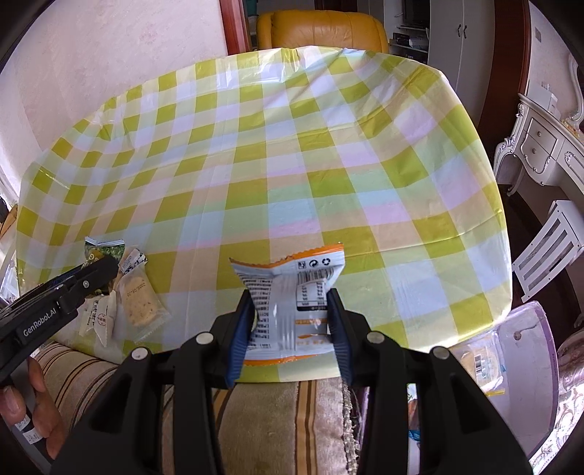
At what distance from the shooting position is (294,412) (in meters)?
0.133

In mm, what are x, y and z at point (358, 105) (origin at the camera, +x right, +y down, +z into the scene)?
(129, -256, 358)

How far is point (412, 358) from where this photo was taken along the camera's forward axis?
6.8cm

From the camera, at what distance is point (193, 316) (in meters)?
0.195

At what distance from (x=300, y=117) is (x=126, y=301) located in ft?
1.367

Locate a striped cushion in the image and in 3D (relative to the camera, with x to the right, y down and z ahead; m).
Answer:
(285, 420), at (-0.004, 0.130, 0.125)

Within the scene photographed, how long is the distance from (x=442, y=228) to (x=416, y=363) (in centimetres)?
22.1

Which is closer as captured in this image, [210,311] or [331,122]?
[210,311]

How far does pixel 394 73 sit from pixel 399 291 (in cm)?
37.5

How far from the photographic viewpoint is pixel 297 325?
10.0cm

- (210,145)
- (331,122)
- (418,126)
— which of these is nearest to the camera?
(418,126)

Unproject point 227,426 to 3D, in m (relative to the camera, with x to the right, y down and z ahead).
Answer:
(-0.044, 0.129, 0.112)

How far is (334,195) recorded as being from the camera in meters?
0.278

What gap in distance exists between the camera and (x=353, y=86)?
1.245ft

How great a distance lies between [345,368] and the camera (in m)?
0.073

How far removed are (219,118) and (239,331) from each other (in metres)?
0.490

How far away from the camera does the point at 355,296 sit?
195mm

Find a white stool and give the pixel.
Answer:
(548, 240)

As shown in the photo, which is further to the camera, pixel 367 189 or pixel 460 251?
pixel 367 189
